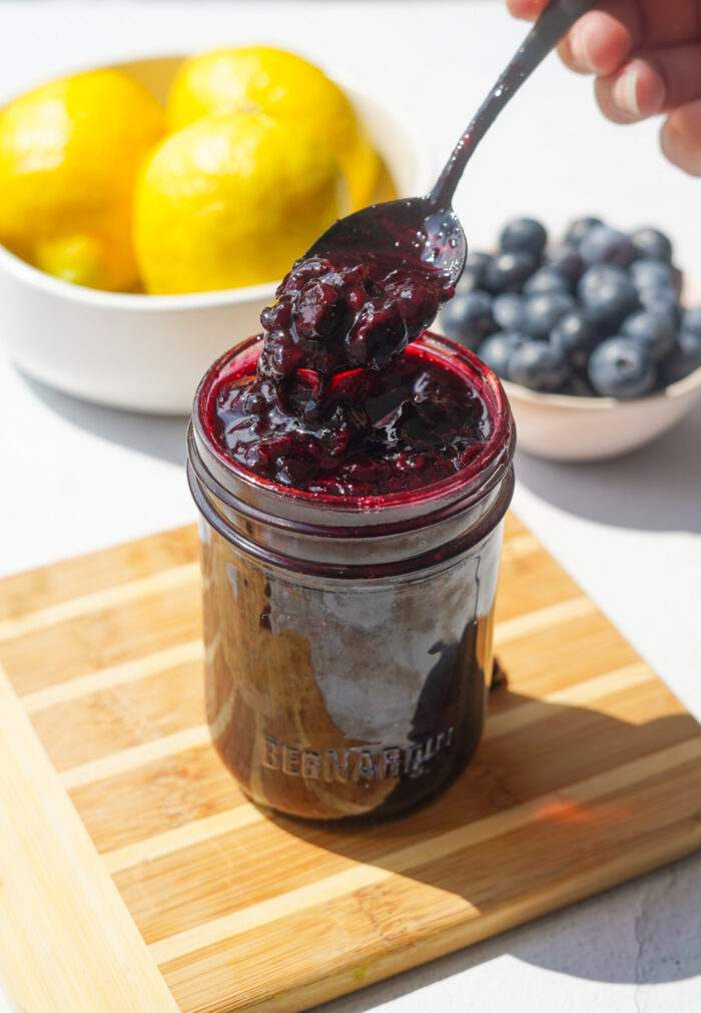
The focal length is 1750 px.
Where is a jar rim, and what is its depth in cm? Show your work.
Location: (384, 501)
Opposite edges: (195, 440), (512, 437)
Apparent size = √((512 − 195)² + (440 − 437)²) = 317 px
Physical size ≈ 7.0 cm
Depth = focal length × physical size / apparent size = 1750 × 7.0 / 317 = 38.6 cm
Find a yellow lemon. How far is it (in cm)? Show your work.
Location: (280, 101)
Opposite edges: (185, 63), (376, 152)
Apparent size = √((376 − 185)² + (152 − 63)²) = 211 px
Physical size ≈ 6.9 cm
Depth = focal length × physical size / apparent size = 1750 × 6.9 / 211 = 57.2 cm
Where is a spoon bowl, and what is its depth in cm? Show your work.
Location: (401, 235)
Opposite edges: (325, 231), (465, 239)
Apparent size = √((465 − 325)² + (239 − 231)²) = 140 px
Physical size ≈ 3.5 cm
Depth = focal length × physical size / apparent size = 1750 × 3.5 / 140 = 43.8 cm
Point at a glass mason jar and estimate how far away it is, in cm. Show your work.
Location: (349, 618)
Opposite edges: (329, 817), (415, 342)
Apparent size = √((415 − 329)² + (817 − 342)²) = 483 px
Physical size ≈ 11.1 cm
Depth = focal length × physical size / apparent size = 1750 × 11.1 / 483 = 40.2 cm
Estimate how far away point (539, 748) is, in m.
0.46
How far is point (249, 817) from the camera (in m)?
0.44
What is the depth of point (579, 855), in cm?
42.9
